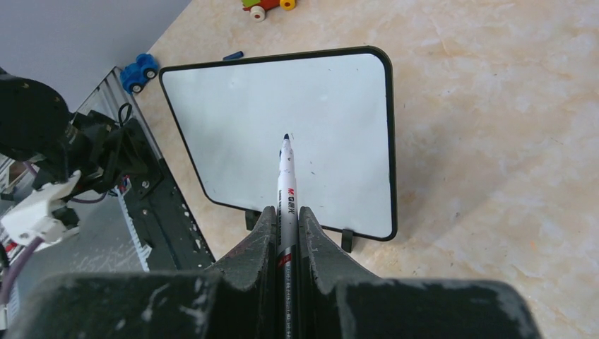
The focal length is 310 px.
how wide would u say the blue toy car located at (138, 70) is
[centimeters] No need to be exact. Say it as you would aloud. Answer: Five centimetres.
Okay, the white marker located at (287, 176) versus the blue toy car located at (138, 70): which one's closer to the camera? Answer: The white marker.
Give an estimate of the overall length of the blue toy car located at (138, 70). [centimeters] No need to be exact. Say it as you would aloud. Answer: Ten centimetres.
